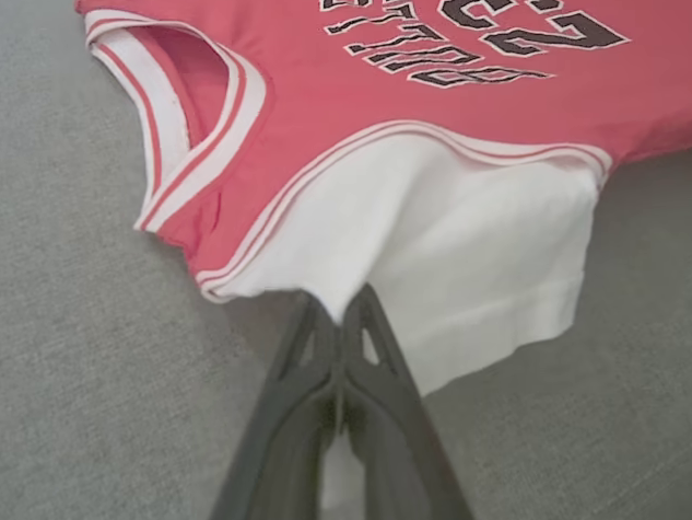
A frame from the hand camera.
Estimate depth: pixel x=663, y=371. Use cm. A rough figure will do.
About 22 centimeters from the camera.
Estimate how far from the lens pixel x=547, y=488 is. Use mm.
Close to 194 millimeters.
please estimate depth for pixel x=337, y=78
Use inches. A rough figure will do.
About 11 inches from the camera.
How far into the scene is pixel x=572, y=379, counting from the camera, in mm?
Around 214 millimeters.
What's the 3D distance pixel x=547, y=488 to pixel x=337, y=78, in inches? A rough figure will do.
I get 8 inches.
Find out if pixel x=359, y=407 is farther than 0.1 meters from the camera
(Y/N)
N
